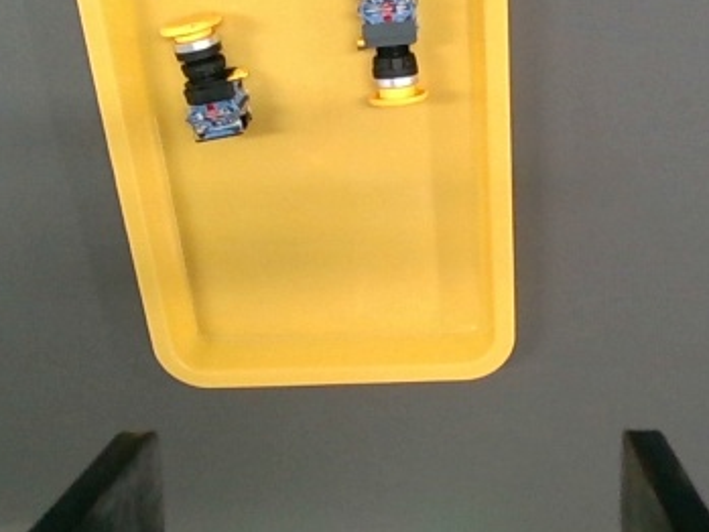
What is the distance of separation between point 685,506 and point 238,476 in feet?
1.989

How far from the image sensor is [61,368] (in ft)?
2.165

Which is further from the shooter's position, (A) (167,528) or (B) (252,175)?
(A) (167,528)

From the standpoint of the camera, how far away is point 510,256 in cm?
54.5

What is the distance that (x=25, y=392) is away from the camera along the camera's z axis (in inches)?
26.58

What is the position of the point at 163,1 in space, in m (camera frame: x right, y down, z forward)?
(-0.124, -0.174, 0.511)

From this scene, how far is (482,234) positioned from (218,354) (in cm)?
22.2

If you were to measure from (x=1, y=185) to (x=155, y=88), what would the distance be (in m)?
0.146

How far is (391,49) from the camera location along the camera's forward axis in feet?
1.583

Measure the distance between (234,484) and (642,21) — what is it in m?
0.494

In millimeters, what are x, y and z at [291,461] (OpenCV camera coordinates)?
(-50, 161, 680)

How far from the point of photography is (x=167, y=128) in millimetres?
552

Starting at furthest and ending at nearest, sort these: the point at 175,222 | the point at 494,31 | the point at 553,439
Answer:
the point at 553,439 > the point at 175,222 > the point at 494,31

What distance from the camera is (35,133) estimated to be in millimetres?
569

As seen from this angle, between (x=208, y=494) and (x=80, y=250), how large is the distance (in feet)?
0.789

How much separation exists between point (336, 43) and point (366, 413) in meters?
0.299

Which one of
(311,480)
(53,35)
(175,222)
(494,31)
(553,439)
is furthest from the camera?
(311,480)

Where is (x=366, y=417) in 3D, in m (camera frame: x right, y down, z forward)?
(0.011, 0.120, 0.652)

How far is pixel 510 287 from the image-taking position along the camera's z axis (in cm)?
55.6

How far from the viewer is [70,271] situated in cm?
61.8

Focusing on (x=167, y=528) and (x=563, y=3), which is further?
(x=167, y=528)

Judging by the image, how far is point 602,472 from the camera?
65.3 cm

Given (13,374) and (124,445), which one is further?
(13,374)
